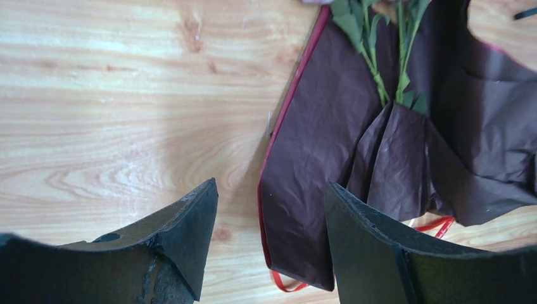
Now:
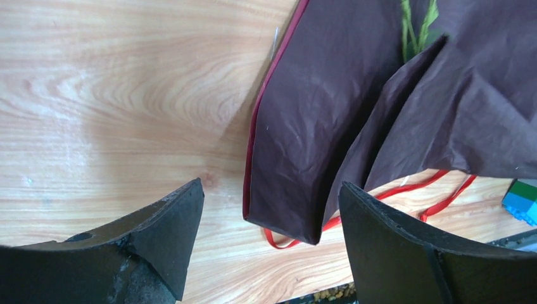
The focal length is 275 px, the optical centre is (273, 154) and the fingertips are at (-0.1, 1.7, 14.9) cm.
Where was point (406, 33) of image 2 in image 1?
[383, 99]
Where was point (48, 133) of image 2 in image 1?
[109, 207]
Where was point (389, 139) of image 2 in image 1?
[374, 187]
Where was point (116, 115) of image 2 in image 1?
[152, 191]
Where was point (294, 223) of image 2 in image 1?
[309, 272]
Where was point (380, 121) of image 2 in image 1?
[364, 174]
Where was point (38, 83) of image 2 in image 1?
[104, 175]
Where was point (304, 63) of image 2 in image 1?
[296, 138]
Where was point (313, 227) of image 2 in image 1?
[326, 275]
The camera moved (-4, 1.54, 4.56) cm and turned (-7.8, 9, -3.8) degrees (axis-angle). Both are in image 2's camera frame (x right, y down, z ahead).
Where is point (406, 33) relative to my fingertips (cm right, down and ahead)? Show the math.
Same point in image 1: (383, 99)
Lens distortion: small
Corrected for the turn = (383, 99) rotated by (7.8, -9, 3.8) degrees = (343, 69)
Shift in x = 343 − 406 = -63 px
Pixels from centre = 343 − 273 = 70 px
Depth = (focal length × move right − pixels from centre × move ahead) / shift = (275 × (-4) − 70 × 4.56) / (-63) = (-1100 − 319.2) / (-63) = -1419.2 / (-63) = 22.5 cm
Right of the camera ≈ 11.0 cm
Down from the camera ≈ -10.1 cm
Offset = (right, down, depth) − fingertips = (11.0, -10.1, 22.5) − (-0.1, 1.7, 14.9) = (11.1, -11.8, 7.6) cm
If I closed now, would that point be between the fingertips? no
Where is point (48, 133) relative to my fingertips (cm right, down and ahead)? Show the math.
Same point in image 1: (109, 207)
Lens distortion: small, but there's too little parallax to triangulate reliably
Estimated depth ≈ 14.2 cm
Right of the camera ≈ -11.8 cm
Down from the camera ≈ -1.1 cm
Offset = (right, down, depth) − fingertips = (-11.8, -1.1, 14.2) − (-0.1, 1.7, 14.9) = (-11.7, -2.8, -0.7) cm
If I closed now, would that point be between the fingertips? no
